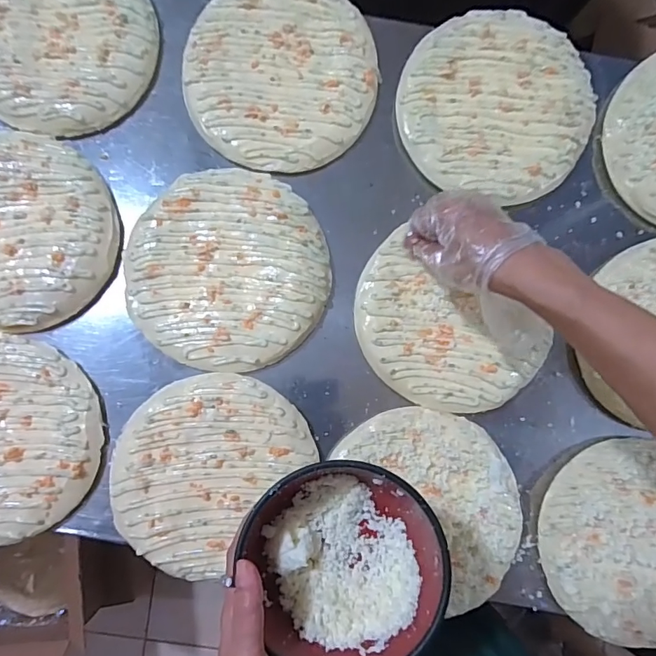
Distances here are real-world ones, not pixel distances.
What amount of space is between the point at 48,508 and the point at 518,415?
1.600ft

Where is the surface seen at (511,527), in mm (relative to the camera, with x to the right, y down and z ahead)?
(180, 199, 445)

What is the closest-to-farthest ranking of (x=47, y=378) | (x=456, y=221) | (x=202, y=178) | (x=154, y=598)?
(x=456, y=221) < (x=47, y=378) < (x=202, y=178) < (x=154, y=598)

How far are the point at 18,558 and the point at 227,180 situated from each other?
95.1 cm

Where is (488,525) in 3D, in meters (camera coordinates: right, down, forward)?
(0.155, 0.195, 0.439)

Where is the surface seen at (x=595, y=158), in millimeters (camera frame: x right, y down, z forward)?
(290, -181, 542)

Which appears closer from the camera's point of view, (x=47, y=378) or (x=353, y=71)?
(x=47, y=378)

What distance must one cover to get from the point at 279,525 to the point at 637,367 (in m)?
0.268

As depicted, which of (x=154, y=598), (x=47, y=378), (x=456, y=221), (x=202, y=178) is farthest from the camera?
(x=154, y=598)

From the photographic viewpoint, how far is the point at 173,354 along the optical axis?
0.467 m

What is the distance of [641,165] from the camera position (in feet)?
1.697

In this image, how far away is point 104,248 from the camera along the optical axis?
0.469m

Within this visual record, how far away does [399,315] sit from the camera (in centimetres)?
47.9

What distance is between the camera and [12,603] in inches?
34.81

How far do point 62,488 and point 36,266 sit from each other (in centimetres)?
22.2

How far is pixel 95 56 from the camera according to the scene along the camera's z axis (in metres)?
0.494

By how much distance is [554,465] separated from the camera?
488 millimetres

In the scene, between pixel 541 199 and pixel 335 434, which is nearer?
pixel 335 434

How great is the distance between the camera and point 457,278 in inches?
15.22

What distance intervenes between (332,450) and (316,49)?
41.9cm

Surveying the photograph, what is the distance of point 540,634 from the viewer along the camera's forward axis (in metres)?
0.971

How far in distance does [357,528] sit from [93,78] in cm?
50.9

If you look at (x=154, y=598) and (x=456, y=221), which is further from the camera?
(x=154, y=598)
